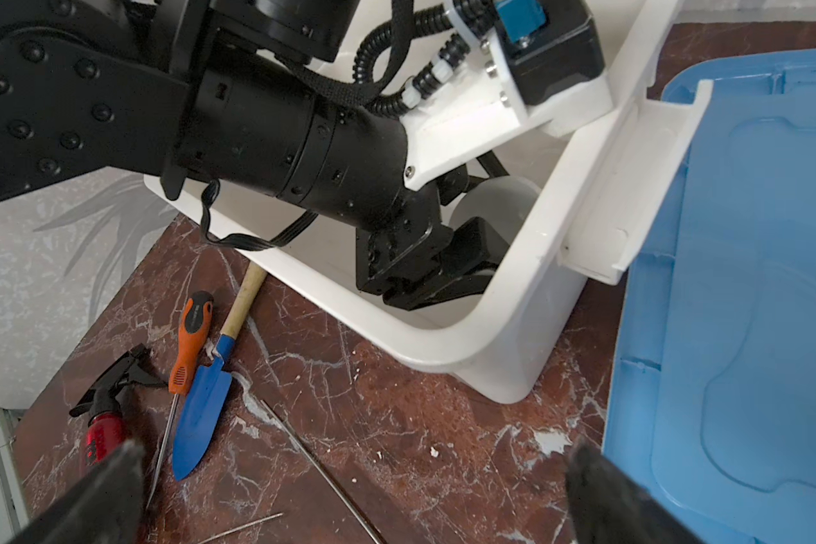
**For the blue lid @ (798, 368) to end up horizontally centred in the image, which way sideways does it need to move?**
Left.

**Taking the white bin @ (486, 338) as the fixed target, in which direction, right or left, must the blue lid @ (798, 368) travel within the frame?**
Left.

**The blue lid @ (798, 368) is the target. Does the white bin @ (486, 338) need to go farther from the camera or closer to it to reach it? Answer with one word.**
Farther.

